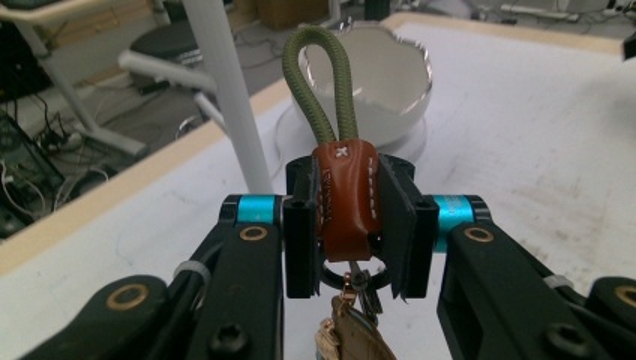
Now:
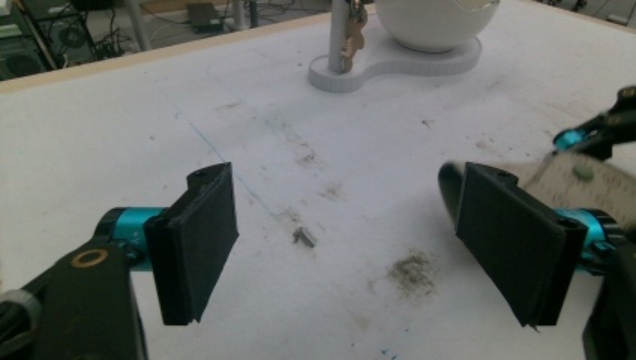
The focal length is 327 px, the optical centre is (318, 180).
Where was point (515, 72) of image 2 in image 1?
[469, 146]
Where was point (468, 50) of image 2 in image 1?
[414, 134]
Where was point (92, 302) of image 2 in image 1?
on the gripper
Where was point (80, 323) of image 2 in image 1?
on the gripper
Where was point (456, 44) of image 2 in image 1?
[398, 137]
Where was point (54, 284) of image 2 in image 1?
on the gripper
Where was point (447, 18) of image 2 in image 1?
[379, 125]
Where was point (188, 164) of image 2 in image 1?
out of view
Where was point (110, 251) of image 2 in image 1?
on the gripper
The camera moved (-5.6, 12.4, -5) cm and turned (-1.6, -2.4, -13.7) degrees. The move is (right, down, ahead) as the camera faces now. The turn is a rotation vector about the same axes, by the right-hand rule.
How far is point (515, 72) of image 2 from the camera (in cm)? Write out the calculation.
In image 1: (469, 146)
Lens distortion: small
With the camera's turn undone = (469, 146) rotated by (1.6, 2.4, 13.7) degrees = (491, 175)
Parallax in y = 175 - 72 = 103 px
Pixels from centre = 175 - 180 = -5 px
Depth = (focal length * move down - pixels from centre * move ahead) / parallax = (327 * 12.4 - (-5) * (-5)) / 103 = (4054.8 - 25) / 103 = 4029.8 / 103 = 39.1 cm
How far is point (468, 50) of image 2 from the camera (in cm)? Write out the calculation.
In image 1: (414, 134)
Lens distortion: small
With the camera's turn undone = (414, 134) rotated by (1.6, 2.4, 13.7) degrees = (439, 150)
Parallax in y = 150 - 50 = 100 px
Pixels from centre = 150 - 180 = -30 px
Depth = (focal length * move down - pixels from centre * move ahead) / parallax = (327 * 12.4 - (-30) * (-5)) / 100 = (4054.8 - 150) / 100 = 3904.8 / 100 = 39.0 cm
